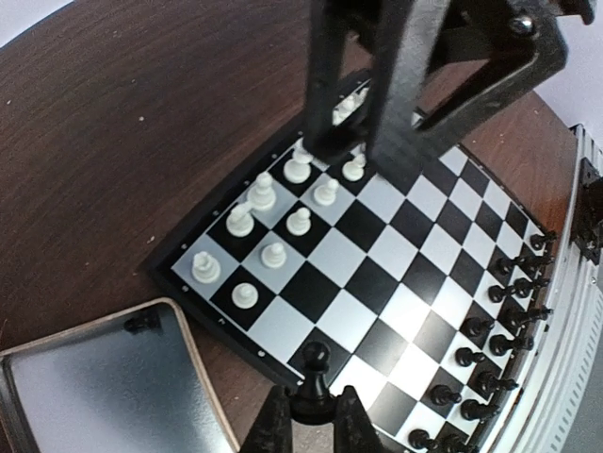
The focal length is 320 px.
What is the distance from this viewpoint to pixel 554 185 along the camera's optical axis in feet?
1.129

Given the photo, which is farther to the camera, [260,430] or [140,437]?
[140,437]

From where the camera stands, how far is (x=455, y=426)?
19.7 cm

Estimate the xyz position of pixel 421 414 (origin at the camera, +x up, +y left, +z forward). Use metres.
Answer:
(-0.129, -0.080, 0.195)

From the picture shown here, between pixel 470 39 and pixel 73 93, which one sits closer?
pixel 470 39

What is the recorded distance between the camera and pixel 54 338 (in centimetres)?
16.3

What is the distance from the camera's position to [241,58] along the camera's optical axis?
0.285 metres

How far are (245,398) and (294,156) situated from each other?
0.586 ft

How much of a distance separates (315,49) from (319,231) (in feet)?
0.454

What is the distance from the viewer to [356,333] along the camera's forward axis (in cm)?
20.5

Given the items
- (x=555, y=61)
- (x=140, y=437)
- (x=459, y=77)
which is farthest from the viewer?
(x=459, y=77)

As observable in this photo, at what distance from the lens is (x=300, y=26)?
0.323 m

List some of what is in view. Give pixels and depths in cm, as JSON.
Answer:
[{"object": "wood-rimmed metal tray", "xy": [104, 396], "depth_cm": 16.6}, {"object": "small glossy black pawn", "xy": [315, 370], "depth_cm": 8.8}, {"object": "flat black-and-grey checked chessboard", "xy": [311, 288], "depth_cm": 20.9}, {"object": "brown worktop", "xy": [113, 123], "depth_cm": 23.2}]

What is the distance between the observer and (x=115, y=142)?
22.7 centimetres

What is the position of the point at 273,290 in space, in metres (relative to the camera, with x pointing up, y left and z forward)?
(-0.035, 0.024, 0.203)

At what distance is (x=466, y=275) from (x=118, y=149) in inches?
12.14

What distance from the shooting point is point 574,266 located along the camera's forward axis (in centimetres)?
30.5

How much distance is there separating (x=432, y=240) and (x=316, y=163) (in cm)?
11.1
